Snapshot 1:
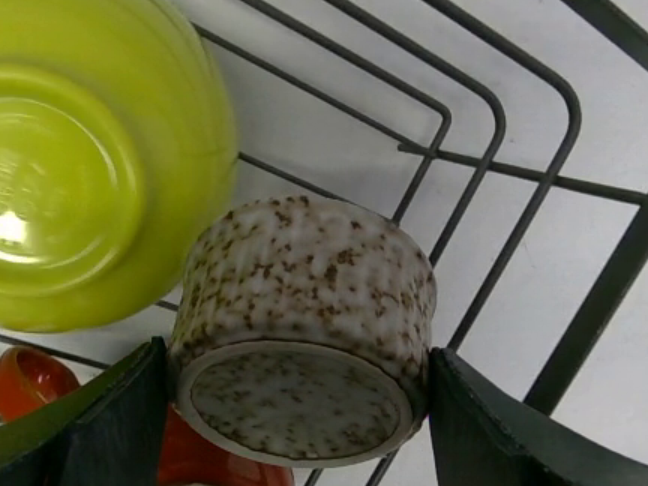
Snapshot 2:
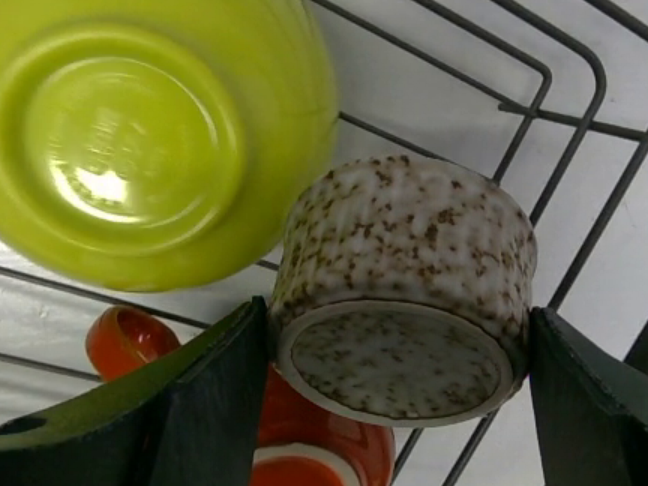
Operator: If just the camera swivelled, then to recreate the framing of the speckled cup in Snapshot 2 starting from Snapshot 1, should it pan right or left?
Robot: left
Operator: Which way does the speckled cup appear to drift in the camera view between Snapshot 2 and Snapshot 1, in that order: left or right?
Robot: left
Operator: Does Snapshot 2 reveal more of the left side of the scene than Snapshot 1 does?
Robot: yes
